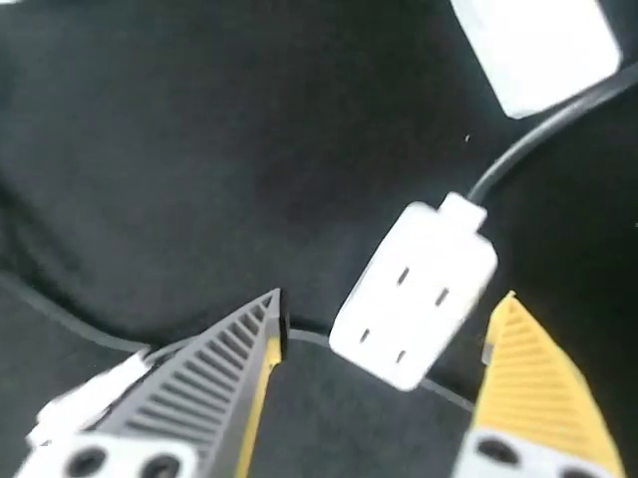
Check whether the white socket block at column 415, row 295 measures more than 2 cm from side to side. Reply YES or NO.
YES.

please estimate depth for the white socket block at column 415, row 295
12.7 cm.

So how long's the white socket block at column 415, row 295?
5.7 cm.

